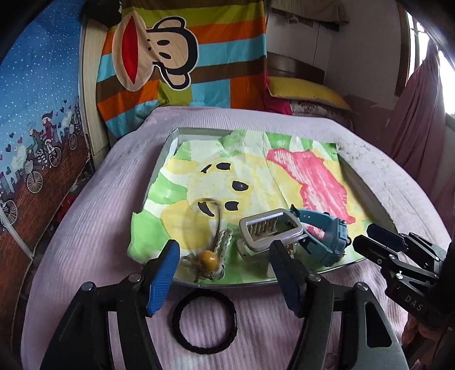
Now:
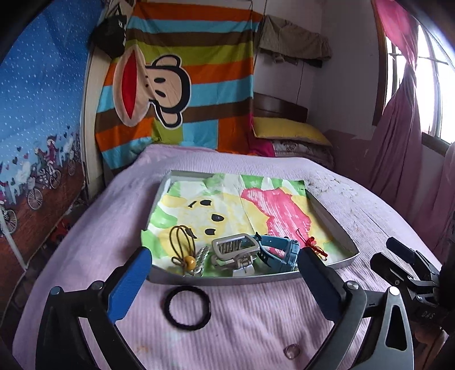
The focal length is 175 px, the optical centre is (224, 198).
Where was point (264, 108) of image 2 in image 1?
[279, 68]
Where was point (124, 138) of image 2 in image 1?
[128, 103]
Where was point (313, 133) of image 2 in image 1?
[332, 96]
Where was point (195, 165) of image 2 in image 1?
[207, 121]
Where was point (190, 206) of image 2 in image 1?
[203, 172]
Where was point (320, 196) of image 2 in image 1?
[353, 164]
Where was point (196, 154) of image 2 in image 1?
[208, 111]
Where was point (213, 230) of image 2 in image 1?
[236, 204]
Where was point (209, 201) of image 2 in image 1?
[228, 164]
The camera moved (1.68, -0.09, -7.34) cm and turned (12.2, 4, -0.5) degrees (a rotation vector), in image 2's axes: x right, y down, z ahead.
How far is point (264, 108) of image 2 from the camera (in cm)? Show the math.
Same point in image 1: (279, 68)
Lens distortion: too large to triangulate
Estimated depth ≈ 150.3 cm
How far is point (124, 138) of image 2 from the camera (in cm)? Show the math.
Same point in image 1: (128, 103)
Lens distortion: too large to triangulate
Estimated depth ≈ 102.1 cm
